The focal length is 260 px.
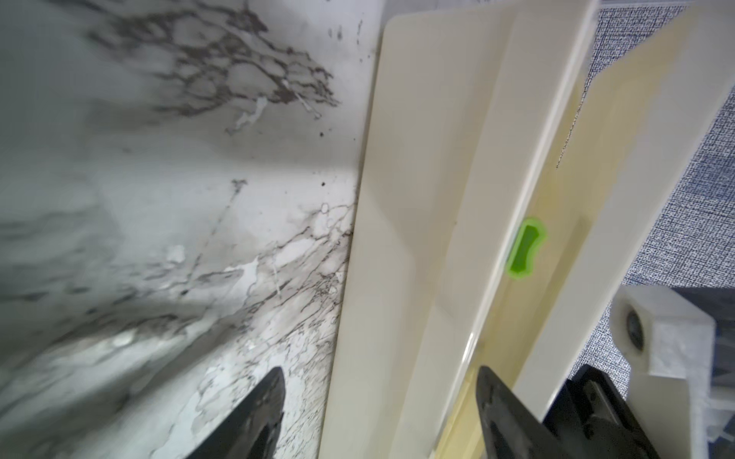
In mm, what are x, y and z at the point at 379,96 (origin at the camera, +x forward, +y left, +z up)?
(111, -2, 56)

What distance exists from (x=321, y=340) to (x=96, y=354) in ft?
0.331

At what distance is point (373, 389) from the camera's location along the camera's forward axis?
0.144 meters

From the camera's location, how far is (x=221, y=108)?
6.7cm

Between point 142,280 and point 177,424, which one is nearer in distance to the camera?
point 142,280

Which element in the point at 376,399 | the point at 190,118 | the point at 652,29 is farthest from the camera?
the point at 652,29

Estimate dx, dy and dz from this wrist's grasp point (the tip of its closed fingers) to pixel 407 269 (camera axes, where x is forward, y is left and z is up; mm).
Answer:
(18, -14, 36)

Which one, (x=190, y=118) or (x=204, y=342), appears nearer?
(x=190, y=118)

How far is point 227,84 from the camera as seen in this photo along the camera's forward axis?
2.60 inches

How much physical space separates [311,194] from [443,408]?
10.1 cm

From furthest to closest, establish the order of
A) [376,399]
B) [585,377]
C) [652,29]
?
[652,29] → [585,377] → [376,399]

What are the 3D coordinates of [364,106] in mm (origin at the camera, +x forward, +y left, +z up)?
(114, 5, 53)

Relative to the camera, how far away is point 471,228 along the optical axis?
9.0 cm

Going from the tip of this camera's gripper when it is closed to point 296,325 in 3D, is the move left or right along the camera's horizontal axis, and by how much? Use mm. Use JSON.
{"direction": "left", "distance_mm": 38}

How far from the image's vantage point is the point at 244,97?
70 millimetres

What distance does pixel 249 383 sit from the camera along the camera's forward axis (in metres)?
0.110

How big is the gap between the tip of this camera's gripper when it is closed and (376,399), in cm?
6.0

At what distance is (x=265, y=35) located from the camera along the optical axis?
70mm

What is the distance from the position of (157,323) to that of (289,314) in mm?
53

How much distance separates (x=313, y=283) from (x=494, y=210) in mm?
86

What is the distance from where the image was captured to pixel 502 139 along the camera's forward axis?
3.15 inches

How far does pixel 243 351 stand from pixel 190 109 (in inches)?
3.22

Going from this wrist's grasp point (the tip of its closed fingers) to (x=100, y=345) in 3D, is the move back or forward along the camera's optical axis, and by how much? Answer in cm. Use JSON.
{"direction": "back", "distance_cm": 3.4}

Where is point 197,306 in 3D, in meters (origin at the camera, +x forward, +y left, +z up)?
(0.078, 0.054, -0.021)

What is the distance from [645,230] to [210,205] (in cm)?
12.6

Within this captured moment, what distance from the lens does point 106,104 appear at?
49 mm

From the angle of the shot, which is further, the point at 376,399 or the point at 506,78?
the point at 376,399
